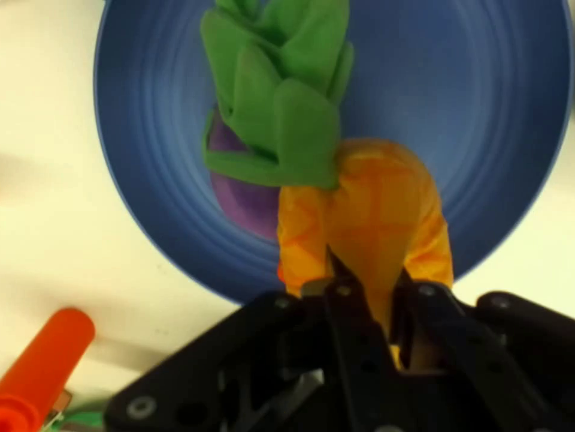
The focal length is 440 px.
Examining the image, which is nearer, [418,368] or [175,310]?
[418,368]

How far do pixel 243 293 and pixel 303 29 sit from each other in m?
0.180

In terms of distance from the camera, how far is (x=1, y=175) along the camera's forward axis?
292 mm

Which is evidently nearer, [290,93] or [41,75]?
[290,93]

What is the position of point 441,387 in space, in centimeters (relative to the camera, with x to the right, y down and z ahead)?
(3.2, 3.6, 9.3)

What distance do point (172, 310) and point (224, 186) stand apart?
117 mm

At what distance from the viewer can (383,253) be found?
0.460 feet

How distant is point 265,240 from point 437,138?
12.6cm

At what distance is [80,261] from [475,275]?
0.279 metres

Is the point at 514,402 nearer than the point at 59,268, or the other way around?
the point at 514,402

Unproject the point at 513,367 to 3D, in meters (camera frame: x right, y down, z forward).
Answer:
(0.046, 0.031, 0.090)

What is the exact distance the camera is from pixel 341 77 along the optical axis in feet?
0.524

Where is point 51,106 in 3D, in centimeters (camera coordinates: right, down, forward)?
(-14.9, -6.9, 27.4)

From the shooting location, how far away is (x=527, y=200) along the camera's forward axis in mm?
251

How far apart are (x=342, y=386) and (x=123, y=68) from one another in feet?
0.724

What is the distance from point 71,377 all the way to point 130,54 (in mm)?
260

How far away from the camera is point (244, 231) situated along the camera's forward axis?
0.963ft

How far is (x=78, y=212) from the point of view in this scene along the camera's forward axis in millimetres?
300

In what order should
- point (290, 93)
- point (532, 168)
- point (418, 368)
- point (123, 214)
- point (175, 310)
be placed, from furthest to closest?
point (175, 310), point (123, 214), point (532, 168), point (290, 93), point (418, 368)

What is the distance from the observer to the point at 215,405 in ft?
0.284

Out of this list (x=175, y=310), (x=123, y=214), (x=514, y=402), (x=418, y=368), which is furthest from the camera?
(x=175, y=310)

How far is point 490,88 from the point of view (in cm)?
25.5

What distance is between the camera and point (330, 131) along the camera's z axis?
0.146m
